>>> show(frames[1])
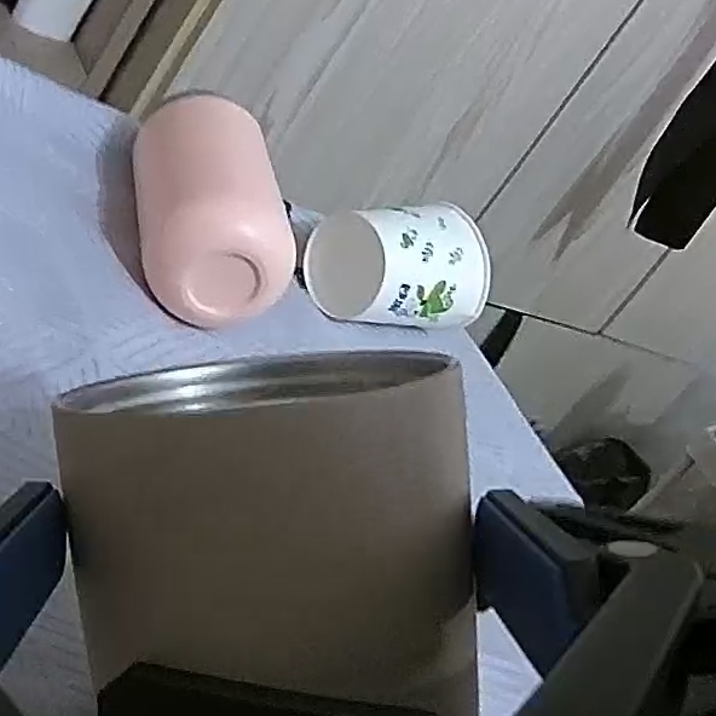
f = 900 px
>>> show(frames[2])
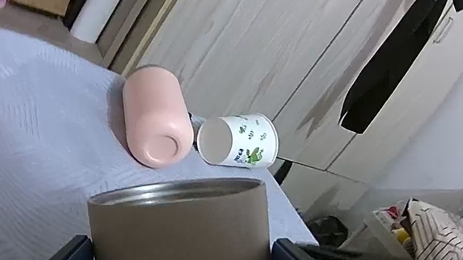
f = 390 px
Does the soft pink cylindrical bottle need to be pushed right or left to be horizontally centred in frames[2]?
right
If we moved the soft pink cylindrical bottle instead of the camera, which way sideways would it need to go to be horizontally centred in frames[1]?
right
